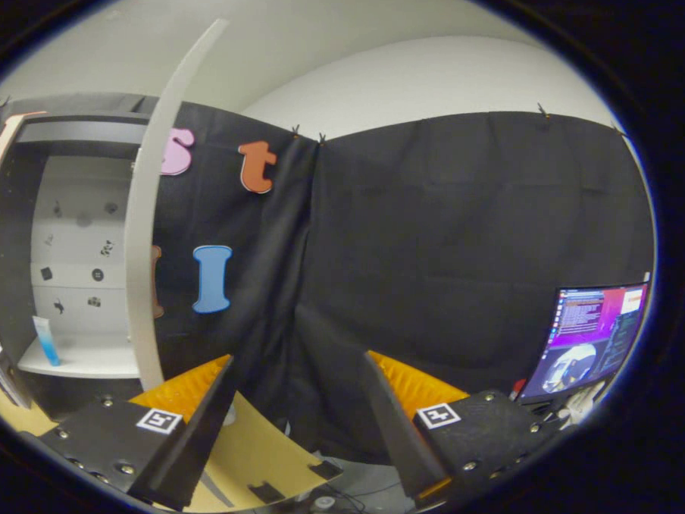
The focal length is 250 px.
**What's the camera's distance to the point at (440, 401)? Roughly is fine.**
8 centimeters

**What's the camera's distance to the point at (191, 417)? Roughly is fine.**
6 centimeters

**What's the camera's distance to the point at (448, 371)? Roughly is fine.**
74 centimeters

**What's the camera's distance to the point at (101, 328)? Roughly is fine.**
44 centimeters

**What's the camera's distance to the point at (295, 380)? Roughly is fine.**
128 centimeters

